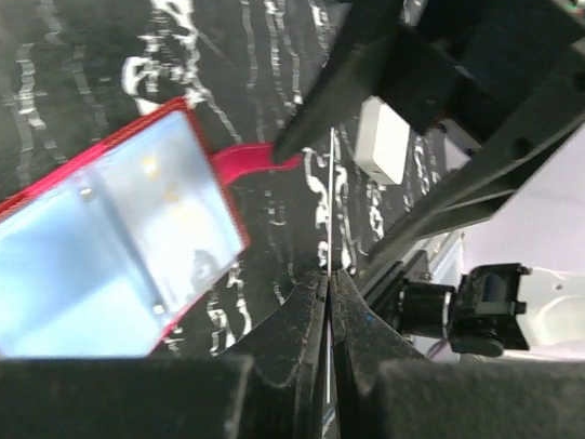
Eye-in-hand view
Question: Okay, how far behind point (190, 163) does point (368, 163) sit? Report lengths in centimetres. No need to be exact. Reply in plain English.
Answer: by 18 cm

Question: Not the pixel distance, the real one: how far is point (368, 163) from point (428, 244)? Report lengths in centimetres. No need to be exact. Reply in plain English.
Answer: Estimated: 24 cm.

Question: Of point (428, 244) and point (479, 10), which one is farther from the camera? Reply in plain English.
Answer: I'd go with point (428, 244).

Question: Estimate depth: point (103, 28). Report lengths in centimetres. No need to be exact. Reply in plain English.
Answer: Around 23 cm.

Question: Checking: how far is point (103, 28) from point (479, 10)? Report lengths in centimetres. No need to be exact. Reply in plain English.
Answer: Somewhere around 17 cm.

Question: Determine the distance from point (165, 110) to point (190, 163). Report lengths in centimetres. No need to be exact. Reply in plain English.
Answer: About 3 cm apart.

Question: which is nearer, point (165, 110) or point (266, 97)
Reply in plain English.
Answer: It's point (165, 110).

